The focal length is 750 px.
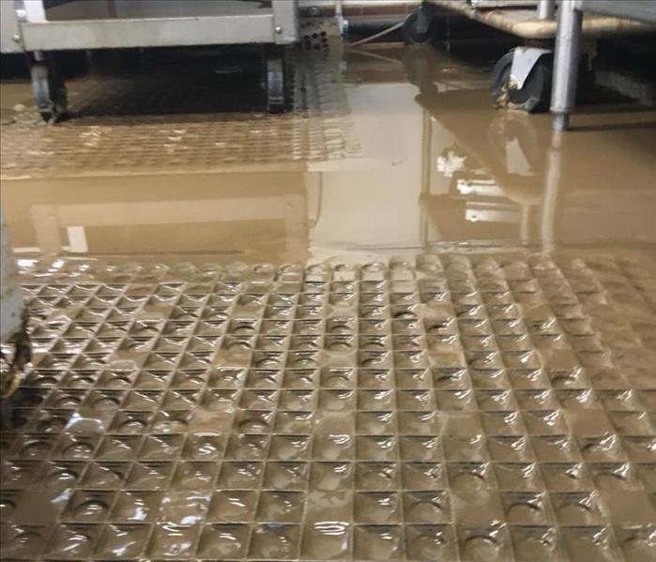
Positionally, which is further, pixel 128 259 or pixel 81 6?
pixel 81 6

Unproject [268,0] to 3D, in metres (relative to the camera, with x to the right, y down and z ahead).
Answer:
(-0.24, -1.13, 3.03)

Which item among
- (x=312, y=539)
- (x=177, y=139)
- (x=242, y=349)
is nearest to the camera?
(x=312, y=539)

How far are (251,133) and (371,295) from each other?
3.64 feet

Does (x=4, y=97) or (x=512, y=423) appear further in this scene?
(x=4, y=97)

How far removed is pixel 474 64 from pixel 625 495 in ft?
9.54

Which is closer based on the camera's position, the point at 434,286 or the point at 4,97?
the point at 434,286

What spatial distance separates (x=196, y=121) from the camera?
235 centimetres

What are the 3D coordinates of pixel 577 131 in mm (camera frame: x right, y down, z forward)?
(688, -411, 2068)

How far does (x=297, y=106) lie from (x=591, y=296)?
1.59 m

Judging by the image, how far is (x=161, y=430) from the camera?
2.88ft

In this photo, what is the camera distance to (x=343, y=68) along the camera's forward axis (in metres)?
3.38

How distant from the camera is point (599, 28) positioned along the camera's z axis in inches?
82.4

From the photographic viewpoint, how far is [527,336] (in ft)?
3.45

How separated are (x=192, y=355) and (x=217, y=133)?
1271 mm

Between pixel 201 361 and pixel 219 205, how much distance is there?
0.64m

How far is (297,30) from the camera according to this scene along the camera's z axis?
221cm

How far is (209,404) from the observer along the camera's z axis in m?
0.93

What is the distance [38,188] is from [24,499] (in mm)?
1121

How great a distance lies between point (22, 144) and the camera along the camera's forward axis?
214cm

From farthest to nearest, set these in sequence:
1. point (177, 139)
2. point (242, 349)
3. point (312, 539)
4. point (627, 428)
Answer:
1. point (177, 139)
2. point (242, 349)
3. point (627, 428)
4. point (312, 539)

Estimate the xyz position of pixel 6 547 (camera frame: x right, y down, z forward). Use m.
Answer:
(-0.31, 0.25, 0.72)

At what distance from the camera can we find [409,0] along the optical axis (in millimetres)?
4137
